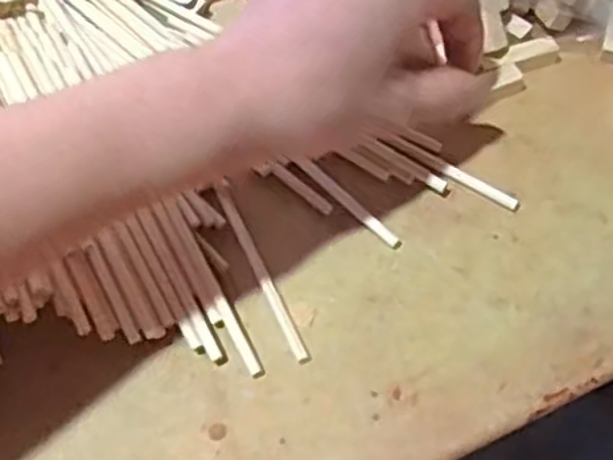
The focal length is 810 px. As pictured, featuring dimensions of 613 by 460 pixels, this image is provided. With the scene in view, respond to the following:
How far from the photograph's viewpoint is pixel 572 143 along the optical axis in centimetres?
37.3

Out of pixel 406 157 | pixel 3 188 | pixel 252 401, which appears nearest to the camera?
pixel 3 188

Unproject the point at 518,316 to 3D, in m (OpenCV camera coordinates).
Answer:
(0.086, 0.035, 0.329)

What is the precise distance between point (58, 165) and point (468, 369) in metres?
0.171

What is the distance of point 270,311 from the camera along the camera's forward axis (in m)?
0.338

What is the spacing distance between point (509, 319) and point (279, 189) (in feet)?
0.380

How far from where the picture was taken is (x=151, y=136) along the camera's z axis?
10.38 inches

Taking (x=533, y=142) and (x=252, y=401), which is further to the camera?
(x=533, y=142)

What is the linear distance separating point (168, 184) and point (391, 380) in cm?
11.9

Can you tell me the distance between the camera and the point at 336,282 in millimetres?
345

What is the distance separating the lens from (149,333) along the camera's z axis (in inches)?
12.79

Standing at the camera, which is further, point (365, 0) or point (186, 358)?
point (186, 358)

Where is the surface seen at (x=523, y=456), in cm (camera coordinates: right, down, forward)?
(28.2, 29.4, 104.9)

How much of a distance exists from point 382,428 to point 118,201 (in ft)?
0.432

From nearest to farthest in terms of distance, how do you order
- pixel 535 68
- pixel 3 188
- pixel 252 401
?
pixel 3 188
pixel 252 401
pixel 535 68

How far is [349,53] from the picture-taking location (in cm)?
29.2

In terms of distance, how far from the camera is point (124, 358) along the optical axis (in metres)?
0.328

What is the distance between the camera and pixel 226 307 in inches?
13.13

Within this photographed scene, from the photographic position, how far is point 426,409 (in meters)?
0.311

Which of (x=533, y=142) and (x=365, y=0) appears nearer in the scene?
(x=365, y=0)

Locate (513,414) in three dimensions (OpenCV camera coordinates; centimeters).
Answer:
(7.9, 7.1, 31.0)

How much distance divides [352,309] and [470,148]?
100mm

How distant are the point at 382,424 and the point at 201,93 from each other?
0.141 m
